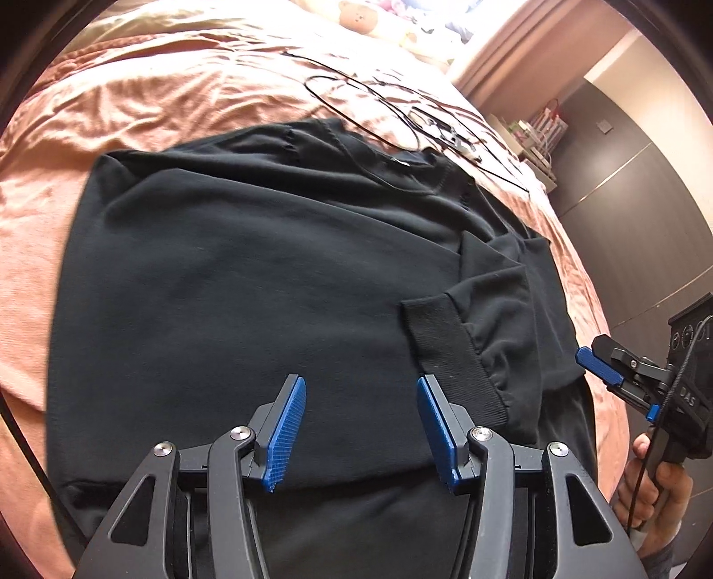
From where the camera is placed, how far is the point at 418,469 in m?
0.155

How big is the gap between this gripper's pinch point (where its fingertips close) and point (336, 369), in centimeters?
3.5

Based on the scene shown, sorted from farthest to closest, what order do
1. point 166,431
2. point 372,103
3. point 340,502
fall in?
point 372,103 → point 340,502 → point 166,431

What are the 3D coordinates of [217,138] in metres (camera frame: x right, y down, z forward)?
(-0.133, -0.163, 0.198)

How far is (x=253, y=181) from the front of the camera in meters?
0.191

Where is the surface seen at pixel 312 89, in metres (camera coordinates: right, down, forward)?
(-0.062, -0.294, 0.276)

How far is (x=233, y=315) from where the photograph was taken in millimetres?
149

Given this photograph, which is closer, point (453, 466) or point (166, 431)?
point (453, 466)

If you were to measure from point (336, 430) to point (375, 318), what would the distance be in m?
0.079

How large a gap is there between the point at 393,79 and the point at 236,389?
0.672 meters

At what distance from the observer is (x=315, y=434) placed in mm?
144

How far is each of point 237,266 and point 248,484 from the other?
13.4 cm

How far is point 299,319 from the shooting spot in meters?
0.166

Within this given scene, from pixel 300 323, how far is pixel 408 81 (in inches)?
27.27

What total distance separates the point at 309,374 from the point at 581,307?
1.762ft

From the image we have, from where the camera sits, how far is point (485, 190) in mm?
348

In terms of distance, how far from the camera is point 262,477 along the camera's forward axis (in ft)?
0.207

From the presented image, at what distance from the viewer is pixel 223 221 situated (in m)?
0.167

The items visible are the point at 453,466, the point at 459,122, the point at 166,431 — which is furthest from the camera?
the point at 459,122

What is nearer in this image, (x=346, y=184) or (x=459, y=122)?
(x=346, y=184)

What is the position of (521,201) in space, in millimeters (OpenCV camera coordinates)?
(292, -195, 405)

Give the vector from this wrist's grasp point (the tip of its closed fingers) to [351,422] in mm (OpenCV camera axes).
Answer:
(-4, 33, 25)

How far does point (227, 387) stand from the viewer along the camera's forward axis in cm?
13.3

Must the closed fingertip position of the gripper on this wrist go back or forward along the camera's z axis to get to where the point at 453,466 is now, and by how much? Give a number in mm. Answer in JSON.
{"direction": "back", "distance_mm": 64}

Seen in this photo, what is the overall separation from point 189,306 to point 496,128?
160.1cm

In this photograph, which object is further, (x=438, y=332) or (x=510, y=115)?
(x=510, y=115)

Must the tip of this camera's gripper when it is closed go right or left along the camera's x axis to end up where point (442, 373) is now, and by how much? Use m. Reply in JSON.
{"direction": "right", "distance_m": 0.061}
